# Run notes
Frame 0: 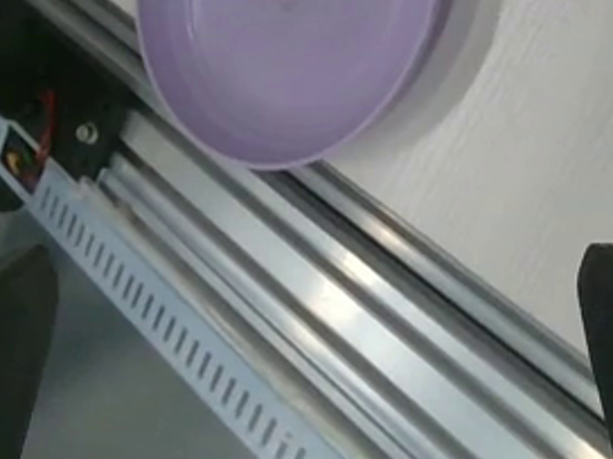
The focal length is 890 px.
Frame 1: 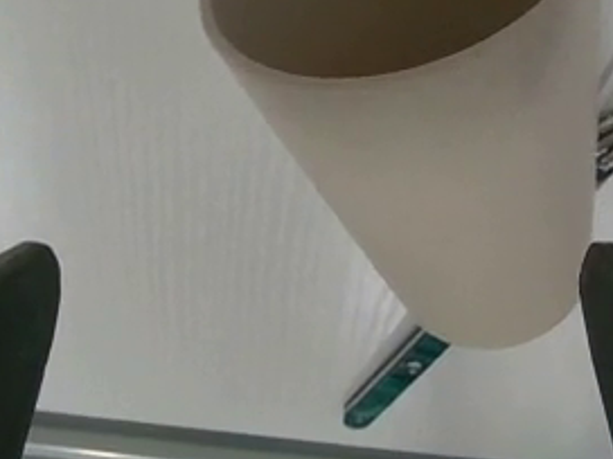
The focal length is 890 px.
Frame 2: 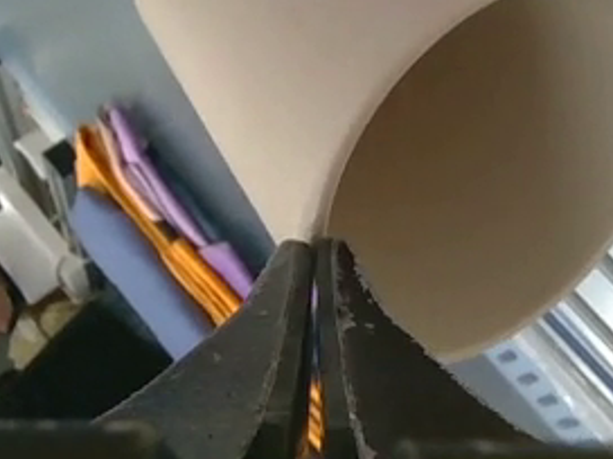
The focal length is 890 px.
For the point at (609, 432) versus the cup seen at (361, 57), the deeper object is the point at (609, 432).
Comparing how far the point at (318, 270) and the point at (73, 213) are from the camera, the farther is the point at (73, 213).
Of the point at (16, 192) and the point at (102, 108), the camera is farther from the point at (16, 192).
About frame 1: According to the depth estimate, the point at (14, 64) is 266 mm from the camera.
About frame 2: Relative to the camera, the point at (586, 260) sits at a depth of 189 mm.
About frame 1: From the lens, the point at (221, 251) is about 325 mm away.
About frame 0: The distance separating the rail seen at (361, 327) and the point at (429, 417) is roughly 53 mm.
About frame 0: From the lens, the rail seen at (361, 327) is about 432 mm away.
